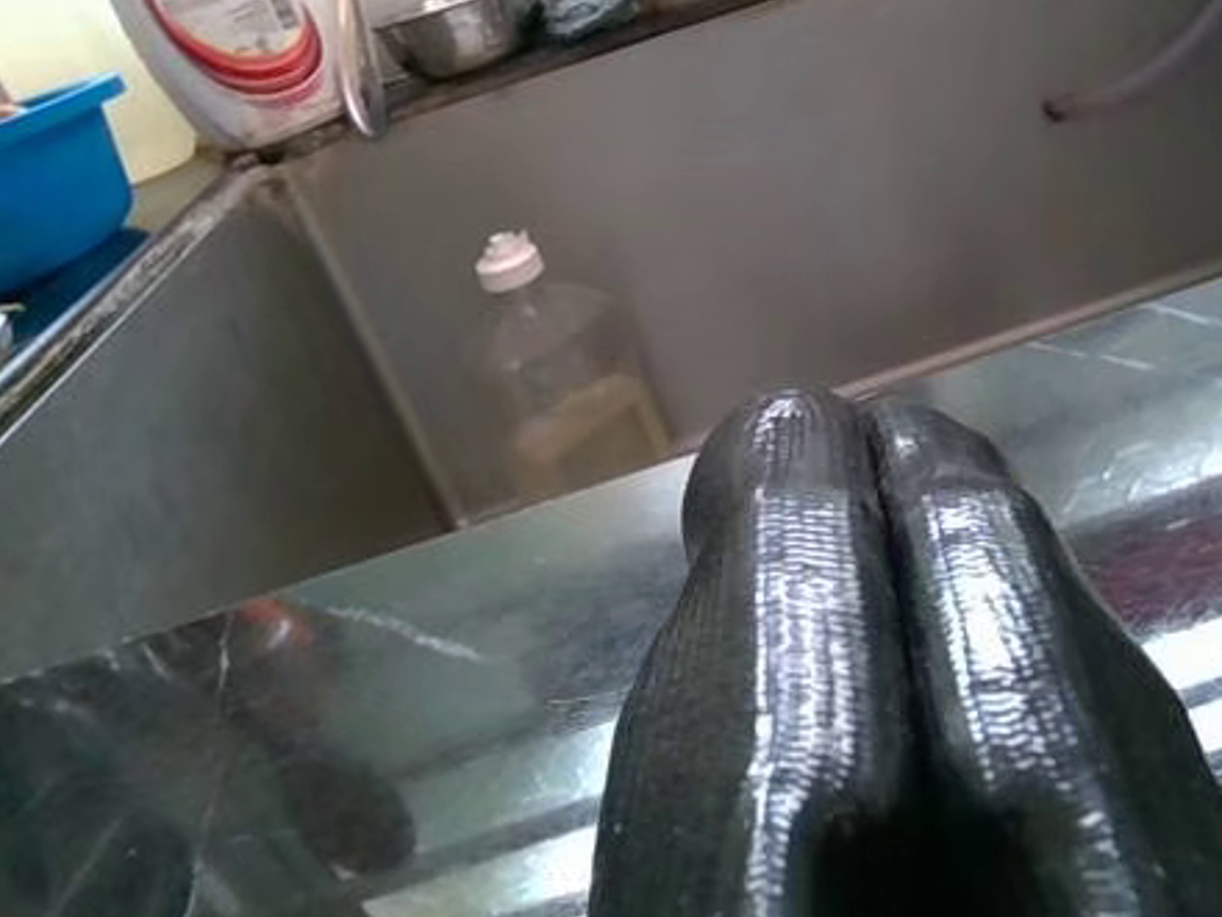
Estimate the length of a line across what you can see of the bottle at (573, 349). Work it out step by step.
Physical size ≈ 6.9 cm
Endpoints: (491, 377), (628, 331)
Apparent size = sqrt((628 - 491)^2 + (377 - 331)^2) = 145 px
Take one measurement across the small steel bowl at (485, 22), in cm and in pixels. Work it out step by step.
Physical size ≈ 7.2 cm
Endpoints: (396, 55), (537, 4)
Apparent size = sqrt((537 - 396)^2 + (55 - 4)^2) = 150 px
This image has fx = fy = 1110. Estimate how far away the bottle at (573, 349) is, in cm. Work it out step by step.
Distance = focal length * physical size / apparent size = 1110 * 6.9 / 145 = 52.8 cm
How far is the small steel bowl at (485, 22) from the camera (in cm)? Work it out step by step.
Distance = focal length * physical size / apparent size = 1110 * 7.2 / 150 = 53.3 cm
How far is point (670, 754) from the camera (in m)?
0.059
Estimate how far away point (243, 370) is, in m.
0.432
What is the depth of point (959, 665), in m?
0.062
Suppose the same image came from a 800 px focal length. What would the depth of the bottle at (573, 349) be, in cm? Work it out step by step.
Distance = focal length * physical size / apparent size = 800 * 6.9 / 145 = 38.1 cm
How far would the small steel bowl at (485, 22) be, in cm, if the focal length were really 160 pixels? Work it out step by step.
Distance = focal length * physical size / apparent size = 160 * 7.2 / 150 = 7.7 cm
